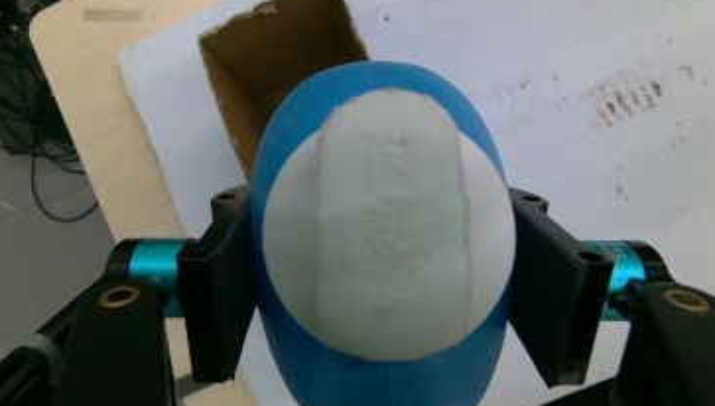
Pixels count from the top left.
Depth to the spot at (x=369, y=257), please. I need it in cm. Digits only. 6.7
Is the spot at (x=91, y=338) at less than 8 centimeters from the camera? Yep.
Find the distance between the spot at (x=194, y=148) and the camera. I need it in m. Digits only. 0.446
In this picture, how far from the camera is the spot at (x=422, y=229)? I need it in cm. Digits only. 6.7
